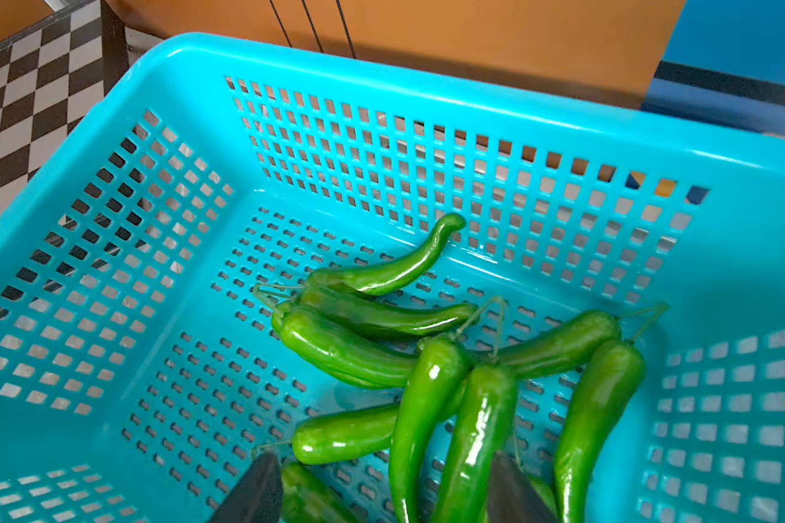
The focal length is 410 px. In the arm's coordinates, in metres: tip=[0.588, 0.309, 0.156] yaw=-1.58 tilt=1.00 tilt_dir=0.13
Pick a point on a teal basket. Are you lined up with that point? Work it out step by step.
Teal basket: at (441, 85)
Spot straight below the gripper: (436, 487)
Error right in the picture ~ 0.020 m
Error up in the picture ~ 0.146 m
Picture right, in the arm's axes = (cos(yaw), sin(yaw)) = (cos(-1.58), sin(-1.58)) = (-0.009, -1.000)
Picture up, in the arm's axes = (-sin(yaw), cos(yaw)) = (1.000, -0.009)
Move = error right * picture right + error up * picture up = 0.020 * (-0.009, -1.000) + 0.146 * (1.000, -0.009) = (0.146, -0.021) m
New position = tip + move = (0.588, 0.309) + (0.146, -0.021) = (0.734, 0.288) m
Distance to move = sqrt(0.146**2 + (-0.021)**2) = 0.148 m
Lined up (within 0.02 m)? 0.148 >= 0.02, so no
